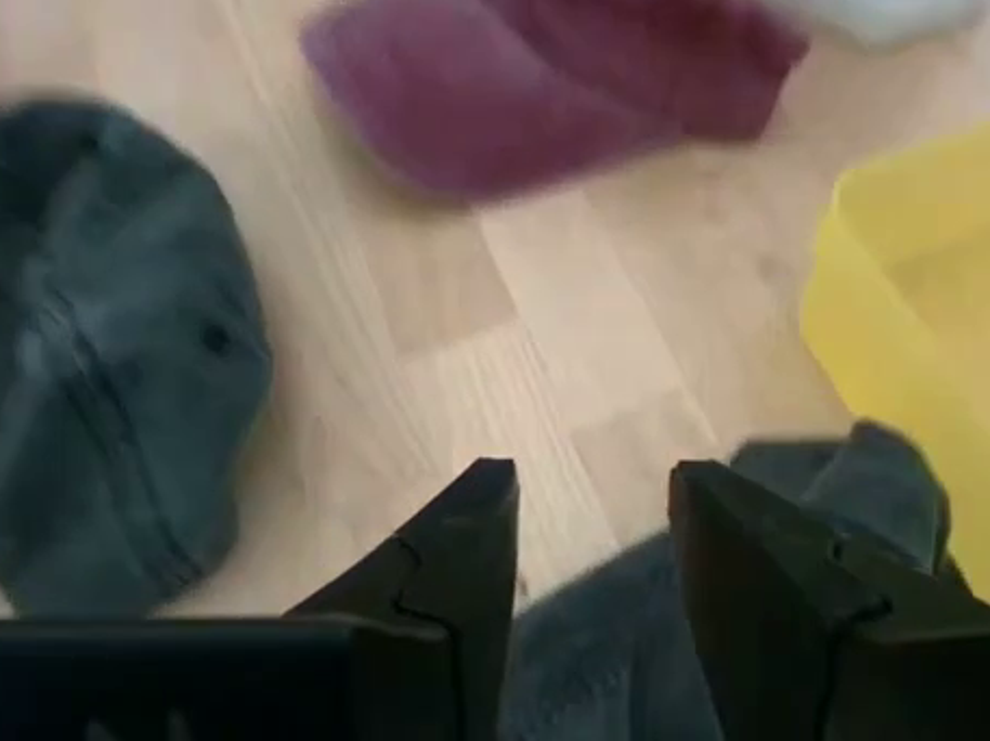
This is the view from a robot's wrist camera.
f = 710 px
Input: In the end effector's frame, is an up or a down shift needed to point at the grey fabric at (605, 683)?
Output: In the end effector's frame, the vertical direction toward the grey fabric at (605, 683) is down.
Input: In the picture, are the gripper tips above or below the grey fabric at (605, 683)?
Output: In the picture, the gripper tips are above the grey fabric at (605, 683).
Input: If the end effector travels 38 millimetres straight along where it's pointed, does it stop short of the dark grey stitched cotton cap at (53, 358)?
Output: Yes.
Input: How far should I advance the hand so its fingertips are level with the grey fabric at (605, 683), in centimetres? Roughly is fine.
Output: About 5 centimetres along the axis.
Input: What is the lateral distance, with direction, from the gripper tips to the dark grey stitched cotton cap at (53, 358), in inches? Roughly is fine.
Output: For the dark grey stitched cotton cap at (53, 358): 6 inches left.
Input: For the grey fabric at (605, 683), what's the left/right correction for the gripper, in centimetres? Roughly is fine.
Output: Estimate: 1 centimetre right.
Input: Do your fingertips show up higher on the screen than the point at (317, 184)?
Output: No.
